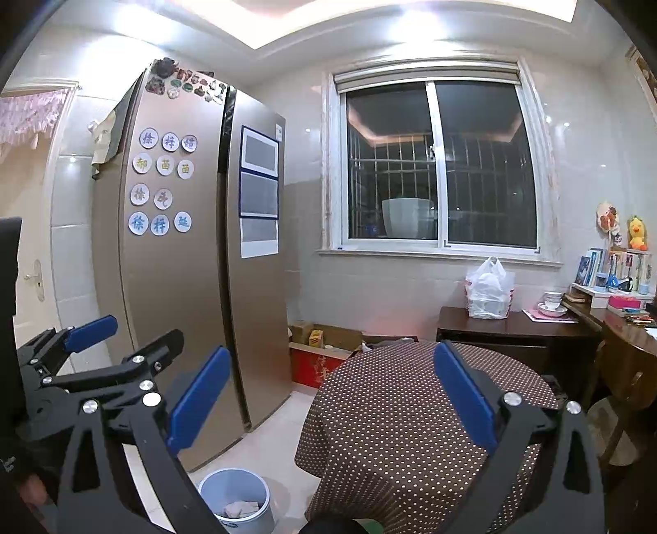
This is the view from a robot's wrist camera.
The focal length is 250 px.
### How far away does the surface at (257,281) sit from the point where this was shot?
about 4.0 ft

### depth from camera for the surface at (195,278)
about 2.9 ft

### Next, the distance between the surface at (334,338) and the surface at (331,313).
about 0.6 ft

